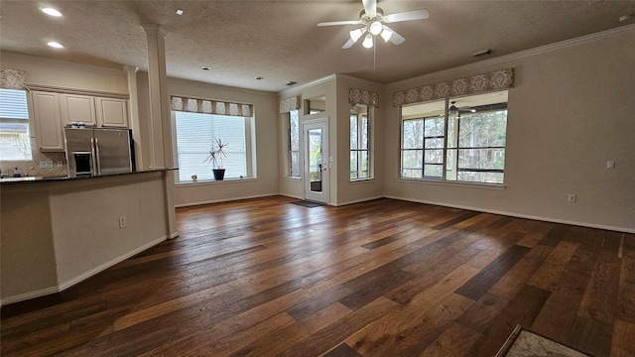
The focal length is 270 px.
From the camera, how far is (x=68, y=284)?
8.23ft

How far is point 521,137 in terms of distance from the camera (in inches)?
188

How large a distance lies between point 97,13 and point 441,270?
4.91 meters

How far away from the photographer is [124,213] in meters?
3.17

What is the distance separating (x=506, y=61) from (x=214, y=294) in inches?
232

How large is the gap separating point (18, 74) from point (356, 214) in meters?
6.33

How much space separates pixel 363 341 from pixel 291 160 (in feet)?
20.2

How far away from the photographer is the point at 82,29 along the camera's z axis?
360 cm

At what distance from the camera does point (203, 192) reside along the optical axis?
6.57 meters

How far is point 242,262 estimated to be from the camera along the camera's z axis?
3.04m

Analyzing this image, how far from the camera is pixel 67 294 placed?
2.38m

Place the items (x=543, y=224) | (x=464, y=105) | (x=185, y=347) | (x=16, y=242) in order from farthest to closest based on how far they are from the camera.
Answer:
(x=464, y=105) > (x=543, y=224) > (x=16, y=242) > (x=185, y=347)

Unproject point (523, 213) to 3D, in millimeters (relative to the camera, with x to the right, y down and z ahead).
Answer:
(3712, 635, 4820)

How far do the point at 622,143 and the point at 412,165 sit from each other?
344 cm

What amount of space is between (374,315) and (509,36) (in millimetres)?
4450

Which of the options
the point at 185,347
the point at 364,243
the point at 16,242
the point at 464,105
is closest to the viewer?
the point at 185,347

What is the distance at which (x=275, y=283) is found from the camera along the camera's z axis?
254 cm

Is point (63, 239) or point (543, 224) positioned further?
point (543, 224)

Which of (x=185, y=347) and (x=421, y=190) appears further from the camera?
(x=421, y=190)

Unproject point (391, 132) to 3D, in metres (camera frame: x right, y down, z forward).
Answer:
(1.89, -1.18, 6.83)

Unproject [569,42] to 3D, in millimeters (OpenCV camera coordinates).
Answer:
(3903, -2117, 4148)

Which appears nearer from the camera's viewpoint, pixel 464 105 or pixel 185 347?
pixel 185 347

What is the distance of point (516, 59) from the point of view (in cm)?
473
